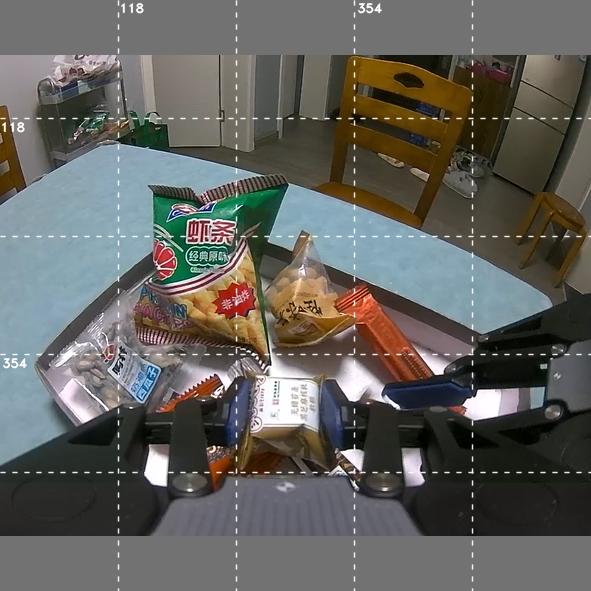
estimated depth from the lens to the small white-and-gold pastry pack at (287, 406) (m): 0.121
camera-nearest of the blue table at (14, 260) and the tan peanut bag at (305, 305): tan peanut bag
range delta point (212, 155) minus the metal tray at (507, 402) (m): 2.185
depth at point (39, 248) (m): 0.308
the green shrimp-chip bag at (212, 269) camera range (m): 0.199
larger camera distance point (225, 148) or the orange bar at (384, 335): point (225, 148)
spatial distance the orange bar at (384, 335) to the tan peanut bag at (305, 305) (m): 0.059
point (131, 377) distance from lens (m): 0.185
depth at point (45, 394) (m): 0.190
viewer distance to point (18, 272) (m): 0.278
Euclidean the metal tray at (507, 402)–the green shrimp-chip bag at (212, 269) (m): 0.240
